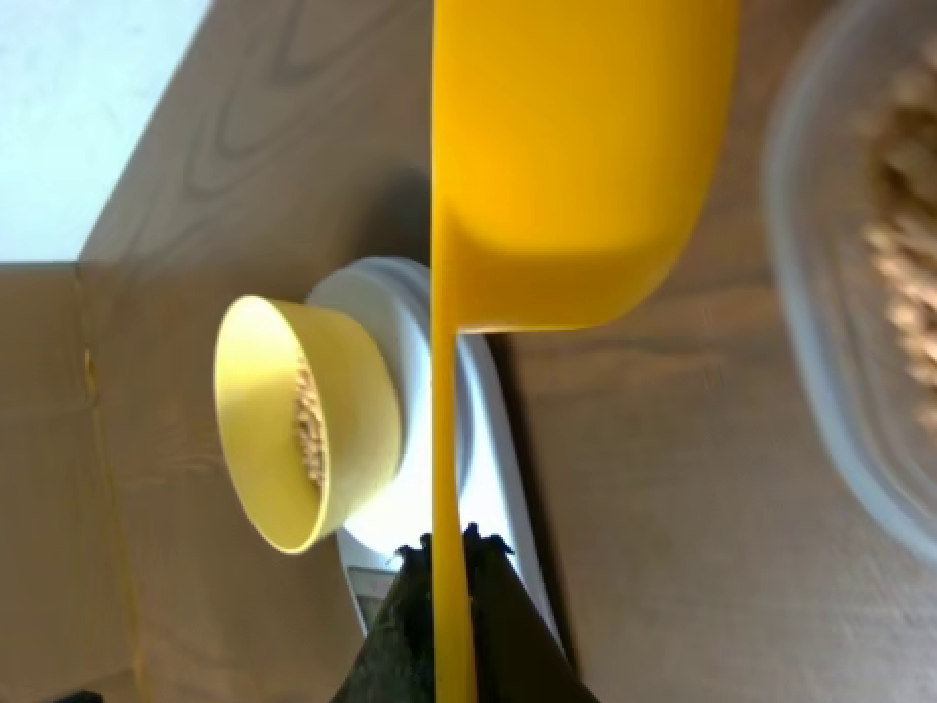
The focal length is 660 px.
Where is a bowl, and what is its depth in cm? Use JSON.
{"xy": [301, 335], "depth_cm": 26.7}
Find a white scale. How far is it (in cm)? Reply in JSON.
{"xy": [376, 290], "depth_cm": 30.1}
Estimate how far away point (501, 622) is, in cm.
6.9
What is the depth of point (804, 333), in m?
0.125
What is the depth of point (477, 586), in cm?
7.8
